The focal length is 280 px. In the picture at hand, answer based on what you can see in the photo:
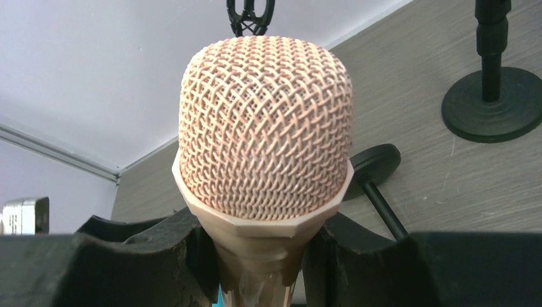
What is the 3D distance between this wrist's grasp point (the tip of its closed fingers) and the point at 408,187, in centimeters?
30.3

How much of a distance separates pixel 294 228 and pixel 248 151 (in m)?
0.025

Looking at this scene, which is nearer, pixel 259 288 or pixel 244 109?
pixel 244 109

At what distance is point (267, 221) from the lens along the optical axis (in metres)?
0.074

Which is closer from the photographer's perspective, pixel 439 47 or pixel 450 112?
pixel 450 112

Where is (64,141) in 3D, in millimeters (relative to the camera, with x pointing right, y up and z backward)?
(-605, 45, -814)

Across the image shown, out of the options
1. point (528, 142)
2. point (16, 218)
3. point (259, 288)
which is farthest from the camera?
point (528, 142)

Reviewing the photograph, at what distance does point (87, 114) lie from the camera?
73.5 cm

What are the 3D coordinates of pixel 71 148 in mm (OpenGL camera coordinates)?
(-601, 27, -838)

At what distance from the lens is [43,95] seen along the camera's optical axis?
2.208ft

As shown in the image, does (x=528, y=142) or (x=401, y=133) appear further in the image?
(x=401, y=133)

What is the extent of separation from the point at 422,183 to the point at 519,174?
0.100 meters

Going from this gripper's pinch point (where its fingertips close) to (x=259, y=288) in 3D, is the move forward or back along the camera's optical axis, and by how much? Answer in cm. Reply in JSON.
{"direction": "back", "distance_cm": 4.9}

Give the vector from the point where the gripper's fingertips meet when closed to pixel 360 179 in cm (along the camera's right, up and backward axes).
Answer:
(11.7, -1.0, -19.1)

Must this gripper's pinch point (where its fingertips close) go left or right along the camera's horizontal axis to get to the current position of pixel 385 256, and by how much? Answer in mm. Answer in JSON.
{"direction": "right", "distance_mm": 21}

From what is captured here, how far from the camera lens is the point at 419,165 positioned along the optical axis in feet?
1.255

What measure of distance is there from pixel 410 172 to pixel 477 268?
39.7cm

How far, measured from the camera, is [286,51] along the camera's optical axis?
0.238 feet

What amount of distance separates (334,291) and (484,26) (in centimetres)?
31.3

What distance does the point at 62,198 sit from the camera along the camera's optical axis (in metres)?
0.812

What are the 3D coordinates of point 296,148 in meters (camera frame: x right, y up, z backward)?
(0.007, 0.002, -0.067)

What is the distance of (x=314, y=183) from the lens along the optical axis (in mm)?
73

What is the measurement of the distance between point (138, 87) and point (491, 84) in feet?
2.249

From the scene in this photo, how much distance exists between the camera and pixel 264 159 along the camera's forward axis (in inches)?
2.62

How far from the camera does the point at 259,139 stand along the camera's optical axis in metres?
0.066

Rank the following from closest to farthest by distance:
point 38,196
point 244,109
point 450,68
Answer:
point 244,109
point 450,68
point 38,196

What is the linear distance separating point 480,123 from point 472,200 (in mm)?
98
